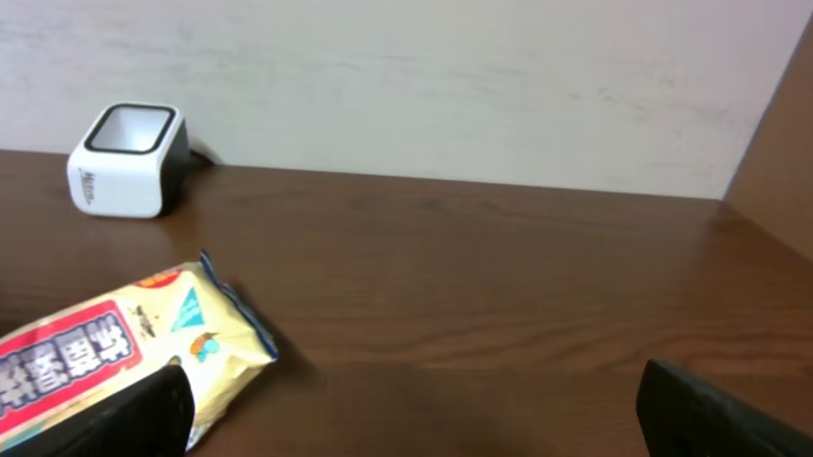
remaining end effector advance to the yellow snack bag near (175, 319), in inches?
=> around 5.9 inches
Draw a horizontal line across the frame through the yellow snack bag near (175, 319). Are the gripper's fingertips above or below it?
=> below
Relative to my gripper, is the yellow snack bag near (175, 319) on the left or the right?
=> left
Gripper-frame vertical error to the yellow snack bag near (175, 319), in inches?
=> 3.2 inches down
